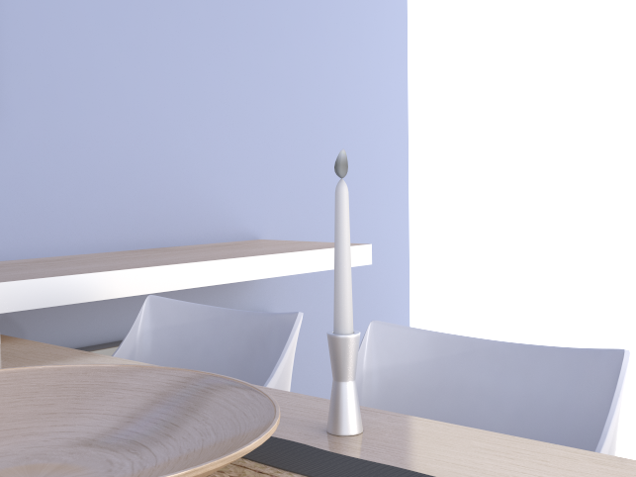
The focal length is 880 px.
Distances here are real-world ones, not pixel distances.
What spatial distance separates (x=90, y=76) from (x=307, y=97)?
3.03 feet

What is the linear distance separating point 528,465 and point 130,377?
0.48 metres

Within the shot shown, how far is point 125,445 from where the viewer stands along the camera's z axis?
3.11 feet

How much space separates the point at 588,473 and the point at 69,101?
1816 millimetres

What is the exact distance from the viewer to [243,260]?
2.23m

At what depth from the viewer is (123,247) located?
2502mm

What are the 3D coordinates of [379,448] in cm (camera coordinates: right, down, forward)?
(7, 24, 102)

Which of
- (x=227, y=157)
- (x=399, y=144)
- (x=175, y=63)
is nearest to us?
(x=175, y=63)

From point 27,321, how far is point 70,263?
276 mm

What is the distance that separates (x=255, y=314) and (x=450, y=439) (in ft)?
2.46

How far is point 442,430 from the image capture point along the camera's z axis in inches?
42.9

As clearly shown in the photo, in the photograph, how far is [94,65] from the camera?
7.89ft

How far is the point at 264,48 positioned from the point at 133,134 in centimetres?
64

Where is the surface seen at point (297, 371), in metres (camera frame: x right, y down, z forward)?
(-0.07, 0.47, 3.11)

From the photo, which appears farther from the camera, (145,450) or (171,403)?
(171,403)

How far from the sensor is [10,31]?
7.23 feet

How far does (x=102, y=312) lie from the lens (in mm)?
2452

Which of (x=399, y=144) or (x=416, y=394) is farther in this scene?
(x=399, y=144)

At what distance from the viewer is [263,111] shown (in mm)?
2937

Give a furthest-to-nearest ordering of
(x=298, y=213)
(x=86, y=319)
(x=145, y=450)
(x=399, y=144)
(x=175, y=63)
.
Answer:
1. (x=399, y=144)
2. (x=298, y=213)
3. (x=175, y=63)
4. (x=86, y=319)
5. (x=145, y=450)

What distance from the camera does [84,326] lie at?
2.41 metres

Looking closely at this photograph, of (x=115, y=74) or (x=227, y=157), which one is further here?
(x=227, y=157)

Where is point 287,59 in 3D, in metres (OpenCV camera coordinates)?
(-0.11, -0.62, 3.02)
